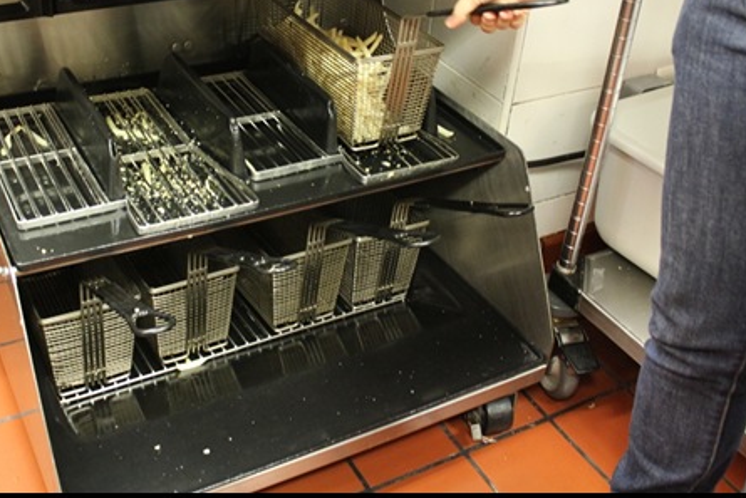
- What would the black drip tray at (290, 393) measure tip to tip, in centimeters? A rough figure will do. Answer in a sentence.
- Lengthwise, the black drip tray at (290, 393) comes in at around 68 centimeters.
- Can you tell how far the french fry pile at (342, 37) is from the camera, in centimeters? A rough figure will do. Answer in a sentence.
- The distance between the lens and the french fry pile at (342, 37) is 223 centimeters.
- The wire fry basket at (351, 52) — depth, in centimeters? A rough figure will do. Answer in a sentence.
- From the lens, the wire fry basket at (351, 52) is about 209 centimeters away.
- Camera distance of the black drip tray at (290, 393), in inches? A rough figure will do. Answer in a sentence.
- The range from the camera to the black drip tray at (290, 393) is 83 inches.
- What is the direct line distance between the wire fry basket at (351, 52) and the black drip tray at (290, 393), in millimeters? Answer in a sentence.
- The distance separating the wire fry basket at (351, 52) and the black drip tray at (290, 393) is roughly 499 millimeters.
